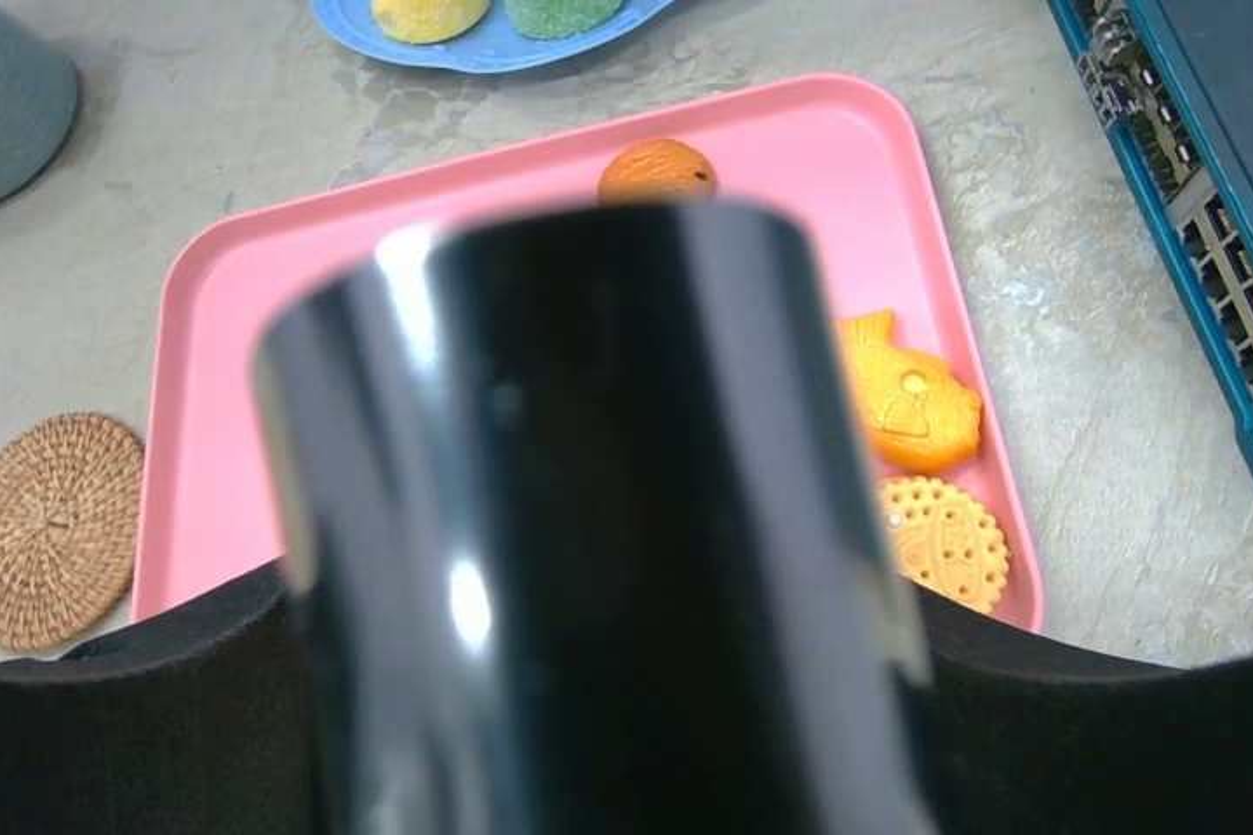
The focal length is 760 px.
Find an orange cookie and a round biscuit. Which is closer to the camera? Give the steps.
Orange cookie: at (656, 171), depth ≈ 28.4 cm
Round biscuit: at (945, 540), depth ≈ 21.8 cm
Depths: 21.8 < 28.4
Answer: round biscuit
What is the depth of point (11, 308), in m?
0.362
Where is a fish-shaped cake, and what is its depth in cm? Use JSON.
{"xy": [909, 409], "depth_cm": 22.6}
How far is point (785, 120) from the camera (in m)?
0.284
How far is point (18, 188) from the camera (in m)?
0.382
